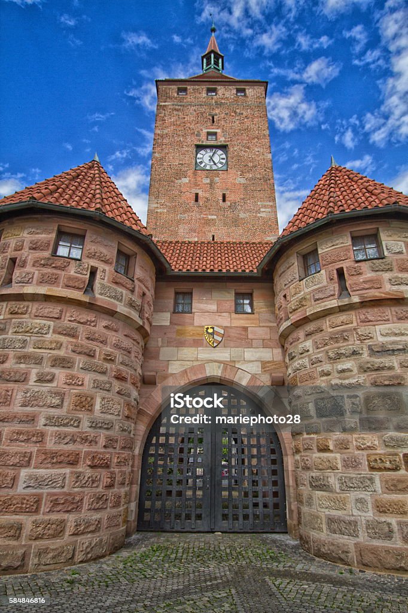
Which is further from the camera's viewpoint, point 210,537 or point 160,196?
point 160,196

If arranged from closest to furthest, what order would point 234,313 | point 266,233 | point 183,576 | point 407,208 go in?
point 183,576, point 407,208, point 234,313, point 266,233

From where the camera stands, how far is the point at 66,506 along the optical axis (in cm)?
540

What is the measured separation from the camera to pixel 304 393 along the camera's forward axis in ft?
22.3

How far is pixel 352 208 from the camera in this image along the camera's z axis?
6.83m

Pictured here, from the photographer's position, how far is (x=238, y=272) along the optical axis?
28.3 ft

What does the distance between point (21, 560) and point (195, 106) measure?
59.0ft

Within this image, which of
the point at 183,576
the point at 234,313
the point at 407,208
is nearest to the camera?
the point at 183,576

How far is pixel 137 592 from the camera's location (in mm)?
4410

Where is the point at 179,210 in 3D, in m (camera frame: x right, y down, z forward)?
(-0.98, -3.80, 14.16)

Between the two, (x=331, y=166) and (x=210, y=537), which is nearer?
(x=210, y=537)

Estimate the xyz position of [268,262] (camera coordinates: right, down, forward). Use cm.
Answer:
(151, -103, 835)

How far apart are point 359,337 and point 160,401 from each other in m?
4.27

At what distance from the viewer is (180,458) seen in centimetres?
781

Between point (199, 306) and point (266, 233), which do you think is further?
point (266, 233)

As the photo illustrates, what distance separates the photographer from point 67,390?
19.2ft

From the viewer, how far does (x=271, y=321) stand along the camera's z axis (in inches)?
337

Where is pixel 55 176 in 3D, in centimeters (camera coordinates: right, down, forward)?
(-332, -290, 802)

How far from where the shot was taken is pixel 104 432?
6172 millimetres

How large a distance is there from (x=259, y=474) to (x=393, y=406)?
340cm

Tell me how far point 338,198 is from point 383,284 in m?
2.19

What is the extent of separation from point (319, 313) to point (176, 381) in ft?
11.2

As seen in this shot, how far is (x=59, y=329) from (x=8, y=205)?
2.45 metres
